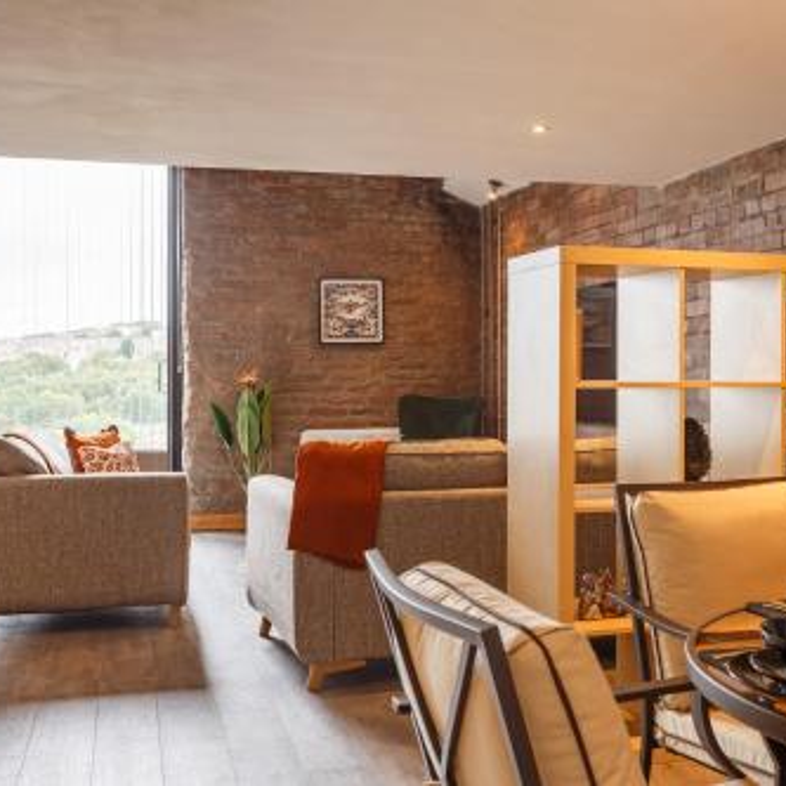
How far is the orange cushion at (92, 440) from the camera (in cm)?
588.7
